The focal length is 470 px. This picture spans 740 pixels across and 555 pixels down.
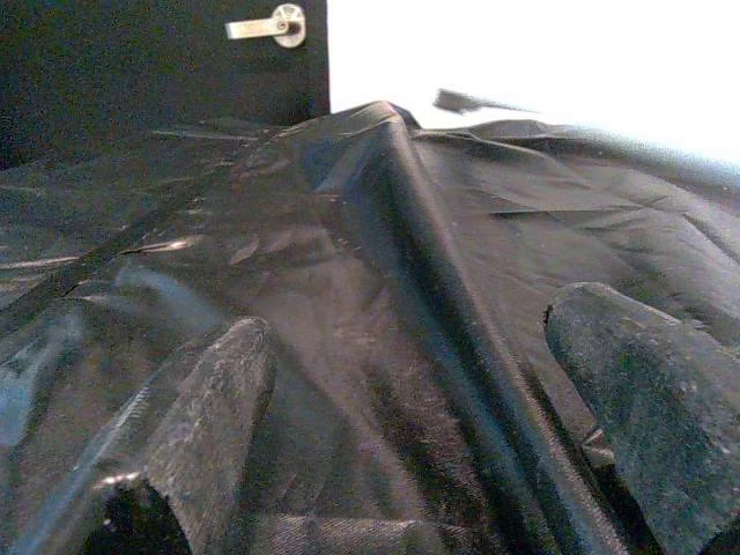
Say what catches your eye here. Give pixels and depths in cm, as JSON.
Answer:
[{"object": "metal lever handle", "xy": [272, 26], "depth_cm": 71.6}]

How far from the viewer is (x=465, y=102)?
2.228ft

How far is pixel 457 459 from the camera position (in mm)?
112

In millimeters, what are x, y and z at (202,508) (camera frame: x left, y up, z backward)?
(25, -33, -67)

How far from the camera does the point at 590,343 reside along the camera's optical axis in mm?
87

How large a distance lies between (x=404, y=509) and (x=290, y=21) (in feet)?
2.45

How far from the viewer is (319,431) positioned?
119 millimetres

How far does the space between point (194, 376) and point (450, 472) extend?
2.62 inches

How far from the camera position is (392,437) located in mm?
118

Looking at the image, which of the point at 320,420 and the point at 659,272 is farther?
the point at 659,272

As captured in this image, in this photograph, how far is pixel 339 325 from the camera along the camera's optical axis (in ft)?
0.52

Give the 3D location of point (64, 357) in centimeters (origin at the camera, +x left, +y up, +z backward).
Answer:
(9.2, -2.4, -13.8)

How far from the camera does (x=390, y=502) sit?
0.10 metres

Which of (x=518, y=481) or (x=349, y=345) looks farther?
(x=349, y=345)

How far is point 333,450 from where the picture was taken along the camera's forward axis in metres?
0.11

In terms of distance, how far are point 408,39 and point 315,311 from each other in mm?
606

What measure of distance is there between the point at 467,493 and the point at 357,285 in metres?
0.09
